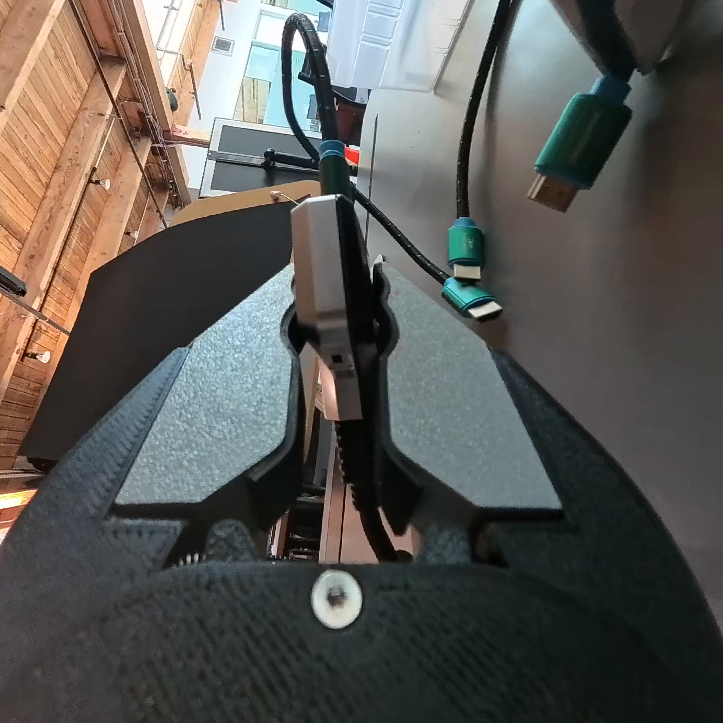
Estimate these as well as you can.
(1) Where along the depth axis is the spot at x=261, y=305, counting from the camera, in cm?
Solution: about 10.6 cm
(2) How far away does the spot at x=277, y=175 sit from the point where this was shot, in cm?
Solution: about 97.4 cm
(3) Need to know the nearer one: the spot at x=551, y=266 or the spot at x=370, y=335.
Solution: the spot at x=370, y=335
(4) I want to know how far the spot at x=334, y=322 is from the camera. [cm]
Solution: about 9.8 cm
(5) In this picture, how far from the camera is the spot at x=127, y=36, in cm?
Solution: about 410.2 cm
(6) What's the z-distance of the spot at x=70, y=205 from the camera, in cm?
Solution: about 399.4 cm
